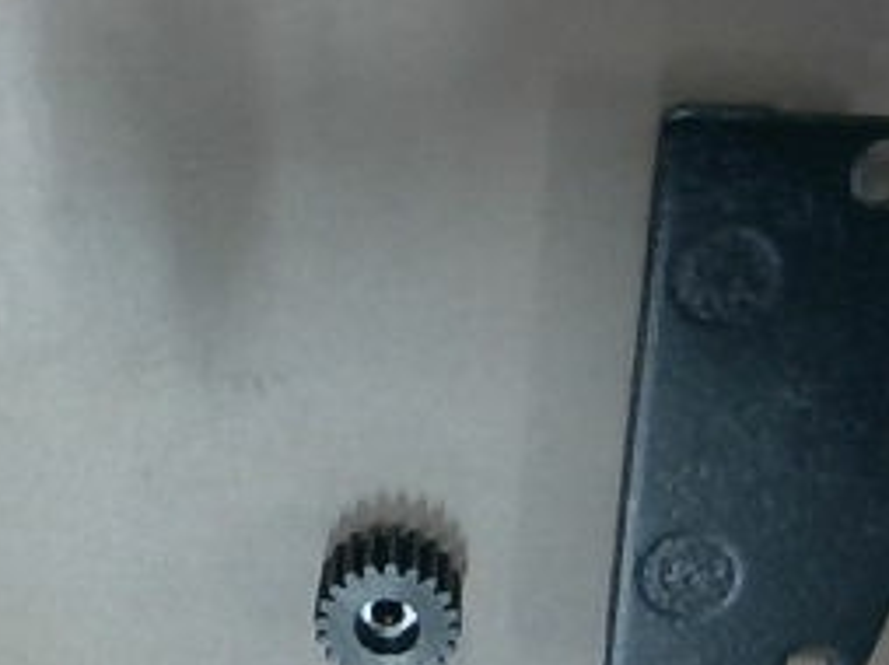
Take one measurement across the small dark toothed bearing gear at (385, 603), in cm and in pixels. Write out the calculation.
True size ~ 2.1 cm
Edge pixels: (316, 603), (460, 603)
Apparent size = 460 - 316 = 144 px
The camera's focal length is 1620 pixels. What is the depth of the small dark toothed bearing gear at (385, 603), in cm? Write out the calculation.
Depth = focal length * true size / apparent size = 1620 * 2.1 / 144 = 23.6 cm
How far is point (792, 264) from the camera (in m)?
0.213
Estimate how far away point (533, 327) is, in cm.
22.9
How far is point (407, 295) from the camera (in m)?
0.229
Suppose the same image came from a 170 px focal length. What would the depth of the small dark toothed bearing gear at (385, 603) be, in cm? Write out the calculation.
Depth = focal length * true size / apparent size = 170 * 2.1 / 144 = 2.5 cm
